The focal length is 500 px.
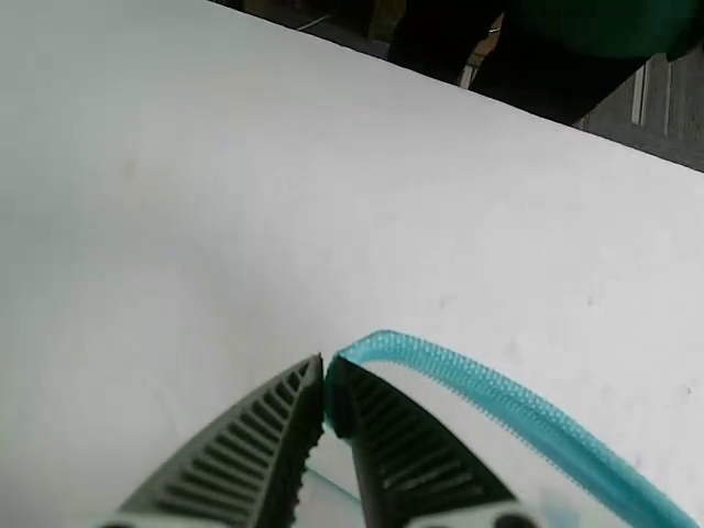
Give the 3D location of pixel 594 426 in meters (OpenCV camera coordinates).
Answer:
(0.147, 0.098, 0.302)

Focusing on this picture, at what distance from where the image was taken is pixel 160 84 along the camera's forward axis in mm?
350

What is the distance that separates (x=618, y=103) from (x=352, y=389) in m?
1.470

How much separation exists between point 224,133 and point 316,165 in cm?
6.7

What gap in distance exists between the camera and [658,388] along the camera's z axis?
0.317m

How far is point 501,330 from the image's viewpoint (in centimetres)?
31.7

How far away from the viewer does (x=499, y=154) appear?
1.184 feet

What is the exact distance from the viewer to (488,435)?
28.7 centimetres

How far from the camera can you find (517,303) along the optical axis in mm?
324

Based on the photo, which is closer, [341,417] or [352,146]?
[341,417]

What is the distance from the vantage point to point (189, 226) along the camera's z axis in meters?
0.319

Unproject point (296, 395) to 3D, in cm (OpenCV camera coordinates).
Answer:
(-1.2, 2.8, 10.8)

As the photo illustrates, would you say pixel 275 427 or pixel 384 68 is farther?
pixel 384 68

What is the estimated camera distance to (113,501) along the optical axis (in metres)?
0.263

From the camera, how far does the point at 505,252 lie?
0.335 m

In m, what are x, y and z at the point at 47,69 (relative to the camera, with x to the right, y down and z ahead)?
(-0.211, -0.135, 0.346)

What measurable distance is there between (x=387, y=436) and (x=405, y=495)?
0.015 m

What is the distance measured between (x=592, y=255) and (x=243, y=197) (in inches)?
9.44

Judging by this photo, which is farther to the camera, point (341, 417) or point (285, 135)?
point (285, 135)

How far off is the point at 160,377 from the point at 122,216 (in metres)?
0.106

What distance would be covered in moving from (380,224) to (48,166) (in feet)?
0.715
